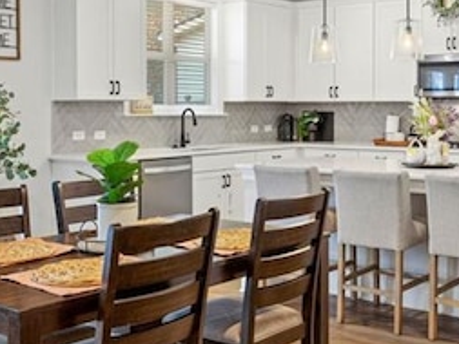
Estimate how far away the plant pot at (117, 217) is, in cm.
271.5
